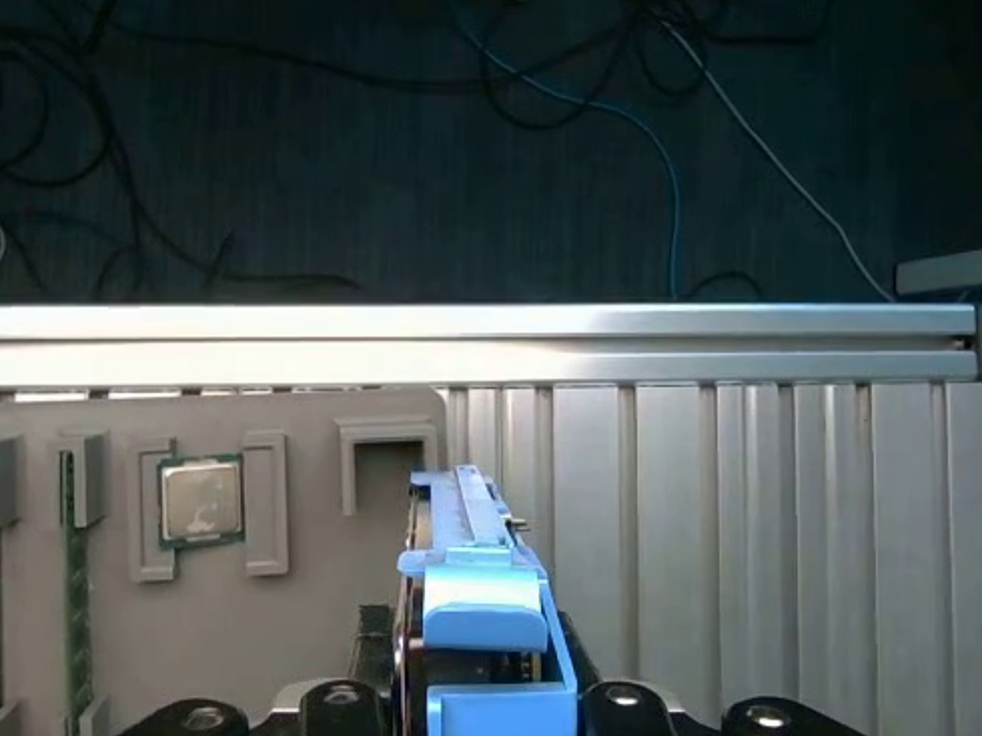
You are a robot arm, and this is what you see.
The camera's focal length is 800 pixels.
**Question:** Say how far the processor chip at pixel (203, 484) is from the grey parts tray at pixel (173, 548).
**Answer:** About 2.9 centimeters.

